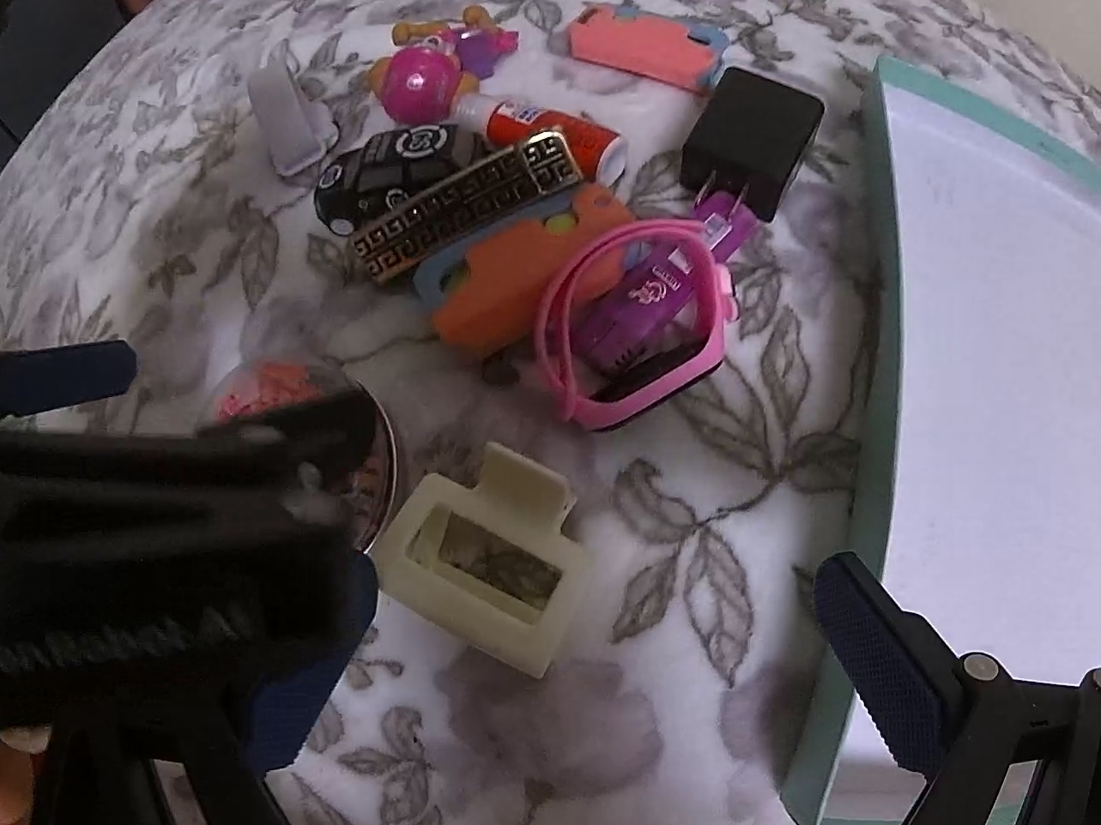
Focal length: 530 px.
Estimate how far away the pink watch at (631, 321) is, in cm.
14.7
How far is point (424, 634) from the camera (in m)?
0.139
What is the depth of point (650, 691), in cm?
13.3
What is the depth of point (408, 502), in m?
0.128
